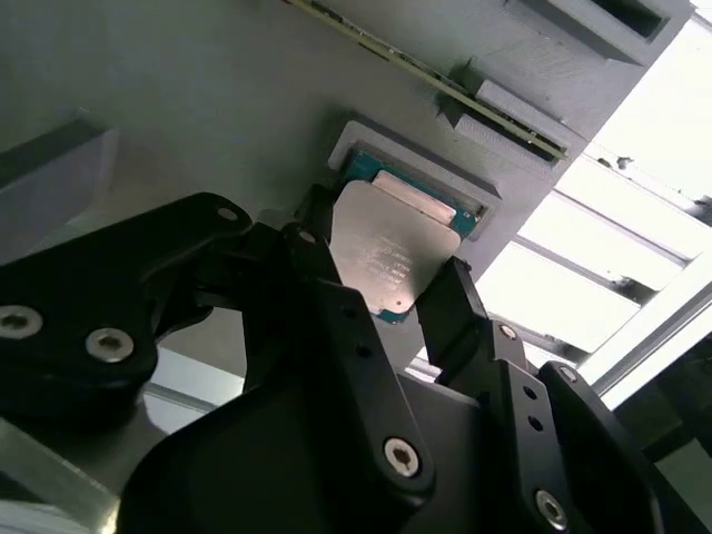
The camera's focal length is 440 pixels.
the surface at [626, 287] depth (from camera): 18.6 centimetres
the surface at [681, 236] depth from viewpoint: 17.0 centimetres
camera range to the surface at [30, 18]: 13.1 centimetres
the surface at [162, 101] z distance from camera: 14.3 centimetres
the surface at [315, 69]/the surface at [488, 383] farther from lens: the surface at [315, 69]
